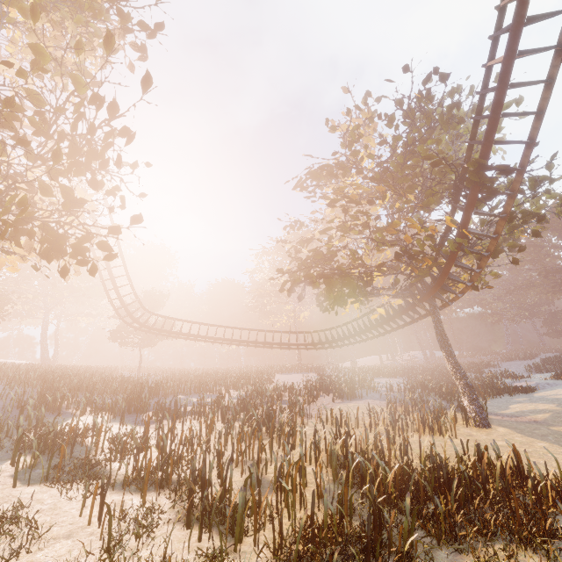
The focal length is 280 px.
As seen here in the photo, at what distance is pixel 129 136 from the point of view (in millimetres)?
5852

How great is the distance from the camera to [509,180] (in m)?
12.9

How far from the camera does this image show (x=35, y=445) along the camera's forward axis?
9.59 m

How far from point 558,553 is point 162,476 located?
29.5 feet

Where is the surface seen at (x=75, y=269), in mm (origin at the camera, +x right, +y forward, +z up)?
(-6447, 8836, 373)

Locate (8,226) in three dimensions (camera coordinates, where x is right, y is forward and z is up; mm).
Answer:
(-4958, 5109, 982)

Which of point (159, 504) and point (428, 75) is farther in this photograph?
point (428, 75)

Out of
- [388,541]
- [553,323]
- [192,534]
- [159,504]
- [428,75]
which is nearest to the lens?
[388,541]

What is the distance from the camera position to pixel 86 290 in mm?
39438

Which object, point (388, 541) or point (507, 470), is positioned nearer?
point (388, 541)

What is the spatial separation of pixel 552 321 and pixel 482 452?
219ft

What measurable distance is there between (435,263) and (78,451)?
16580 millimetres

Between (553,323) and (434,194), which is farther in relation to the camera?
(553,323)

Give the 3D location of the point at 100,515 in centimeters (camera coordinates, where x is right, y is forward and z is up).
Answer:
(-396, 617, -516)

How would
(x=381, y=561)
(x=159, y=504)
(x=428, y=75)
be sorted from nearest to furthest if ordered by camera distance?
(x=381, y=561), (x=159, y=504), (x=428, y=75)

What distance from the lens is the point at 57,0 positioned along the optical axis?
7547 mm

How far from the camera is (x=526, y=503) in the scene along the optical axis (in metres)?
7.42

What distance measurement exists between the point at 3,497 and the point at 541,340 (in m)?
95.6

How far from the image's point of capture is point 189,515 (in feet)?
20.2

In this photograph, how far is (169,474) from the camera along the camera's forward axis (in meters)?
8.59

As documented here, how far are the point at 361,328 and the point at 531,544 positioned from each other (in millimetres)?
19209

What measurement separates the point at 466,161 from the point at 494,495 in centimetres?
1214

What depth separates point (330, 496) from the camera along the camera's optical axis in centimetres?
750
